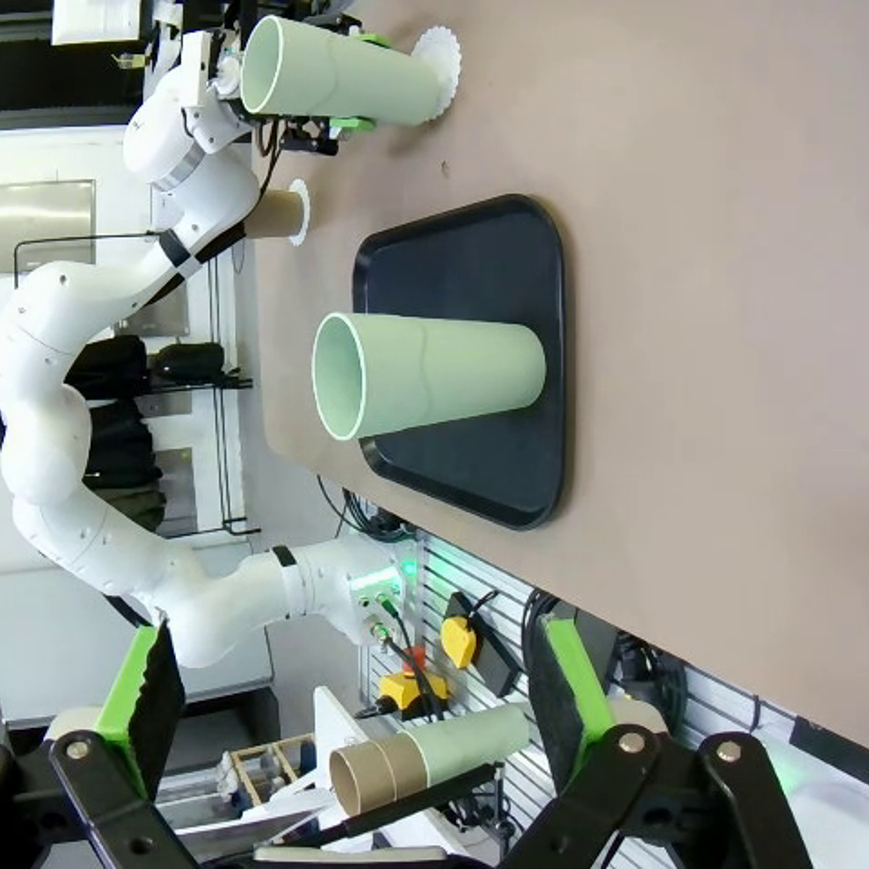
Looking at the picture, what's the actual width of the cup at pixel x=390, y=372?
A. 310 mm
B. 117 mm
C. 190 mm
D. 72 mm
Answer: D.
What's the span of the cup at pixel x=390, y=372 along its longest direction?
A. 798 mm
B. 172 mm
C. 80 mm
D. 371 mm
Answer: B.
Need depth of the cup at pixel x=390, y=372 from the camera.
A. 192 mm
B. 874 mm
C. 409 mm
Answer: C.
